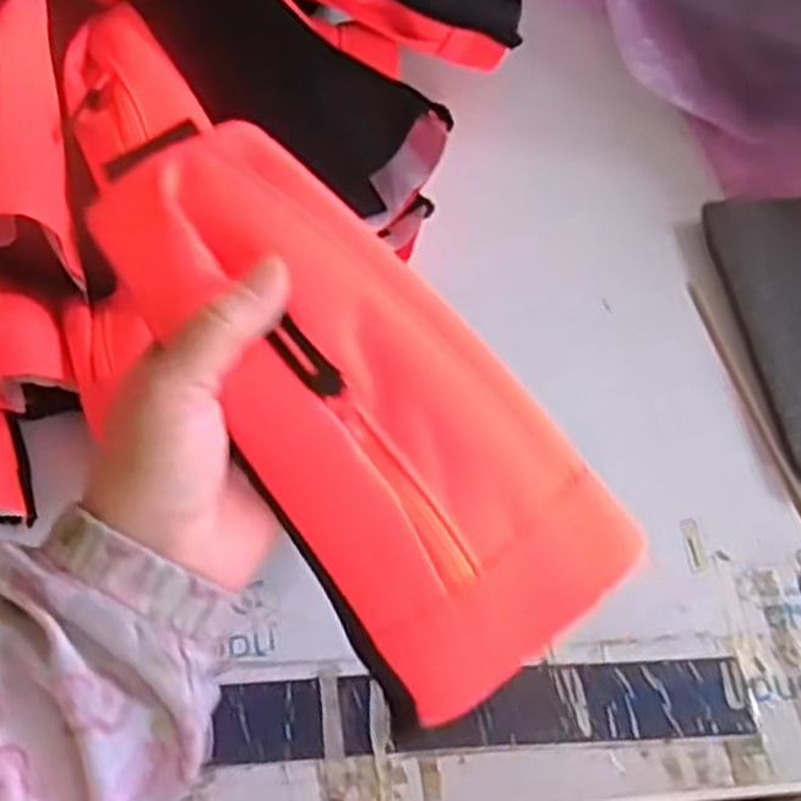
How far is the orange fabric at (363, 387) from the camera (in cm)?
33.8
